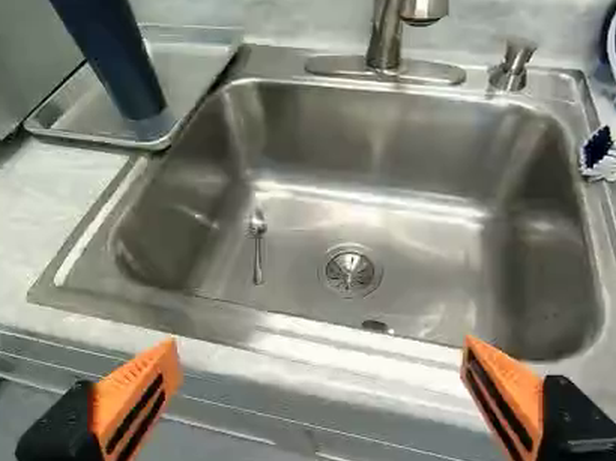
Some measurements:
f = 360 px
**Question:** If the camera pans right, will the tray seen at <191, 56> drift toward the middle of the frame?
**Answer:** no

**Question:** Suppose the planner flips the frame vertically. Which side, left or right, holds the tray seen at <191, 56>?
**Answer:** left

